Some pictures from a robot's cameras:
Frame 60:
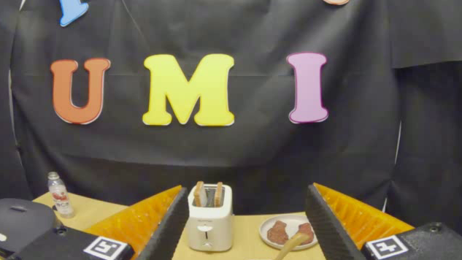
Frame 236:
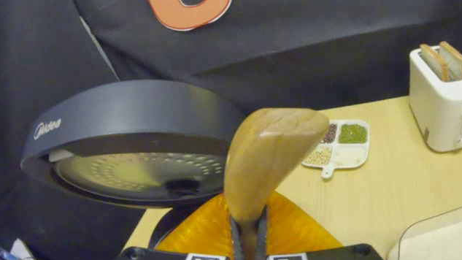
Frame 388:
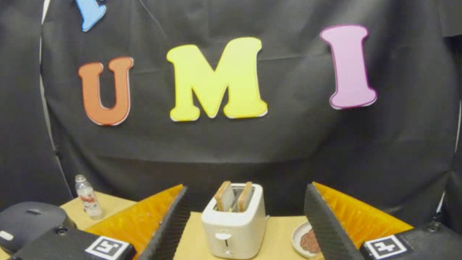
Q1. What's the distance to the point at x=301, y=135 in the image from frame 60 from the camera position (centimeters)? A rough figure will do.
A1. 93 centimeters

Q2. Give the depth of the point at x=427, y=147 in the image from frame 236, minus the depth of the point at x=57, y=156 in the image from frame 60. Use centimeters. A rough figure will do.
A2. -50 centimeters

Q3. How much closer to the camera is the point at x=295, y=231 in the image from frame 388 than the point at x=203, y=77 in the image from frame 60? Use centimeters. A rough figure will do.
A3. 31 centimeters

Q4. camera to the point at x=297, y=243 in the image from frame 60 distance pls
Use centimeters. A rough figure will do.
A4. 42 centimeters

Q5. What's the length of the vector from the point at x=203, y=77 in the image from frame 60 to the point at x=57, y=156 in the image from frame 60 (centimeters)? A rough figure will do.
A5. 81 centimeters

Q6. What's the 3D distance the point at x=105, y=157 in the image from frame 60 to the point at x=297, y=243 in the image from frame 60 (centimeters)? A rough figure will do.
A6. 83 centimeters

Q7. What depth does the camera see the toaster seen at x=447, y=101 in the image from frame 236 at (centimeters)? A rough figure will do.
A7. 29 centimeters

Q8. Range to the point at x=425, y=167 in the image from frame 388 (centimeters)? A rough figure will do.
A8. 69 centimeters

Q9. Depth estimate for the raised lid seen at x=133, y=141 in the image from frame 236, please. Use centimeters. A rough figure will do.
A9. 11 centimeters

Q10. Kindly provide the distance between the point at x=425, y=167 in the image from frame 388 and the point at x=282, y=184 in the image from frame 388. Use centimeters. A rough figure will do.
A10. 59 centimeters

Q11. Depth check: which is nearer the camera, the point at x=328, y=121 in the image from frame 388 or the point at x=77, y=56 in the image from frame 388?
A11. The point at x=328, y=121 in the image from frame 388

